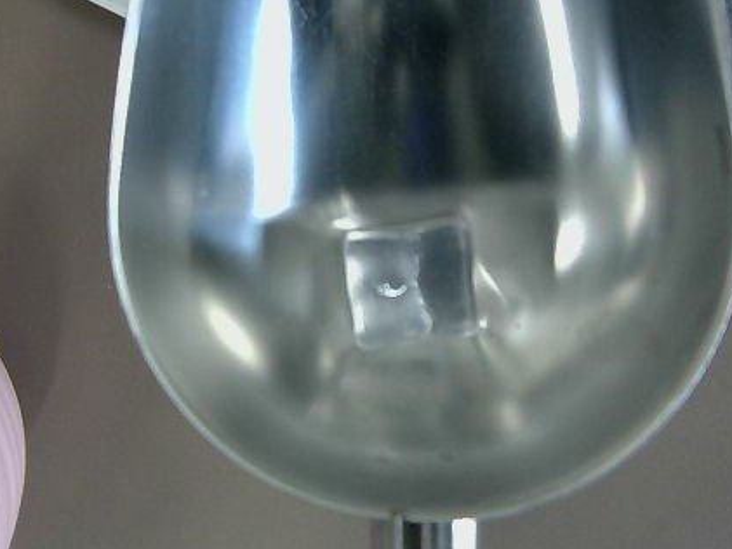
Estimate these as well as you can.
Not the pixel distance, the real one: how far is the scoop near [421, 54] from point [240, 482]? Answer in inches. -> Approximately 11.2 inches
Which of point [713, 324] or point [692, 407] is the shorter distance from the camera? -> Point [713, 324]
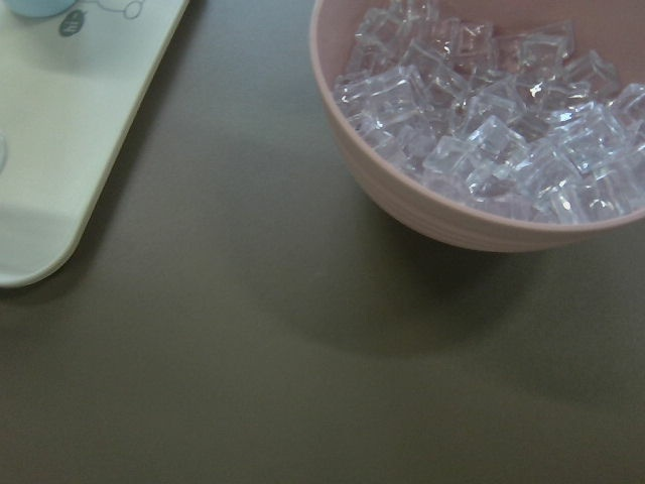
Not the pixel distance, the real one: how far is the pink bowl near [454, 217] from point [8, 148]? Answer in inches. -> Approximately 10.3 inches
Which of point [170, 291] or the pink bowl near [454, 217] is the shorter distance from the camera? -> The pink bowl near [454, 217]
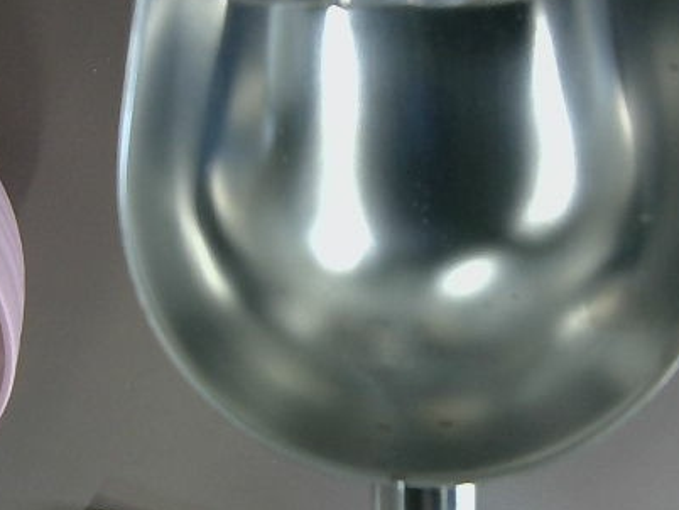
Not the pixel distance, the real one: how far is point [107, 321] from point [500, 117]? Answer in inches. -> Approximately 11.8 inches
Which of point [510, 348] or point [107, 321] is the shorter distance from the camera? -> Point [510, 348]
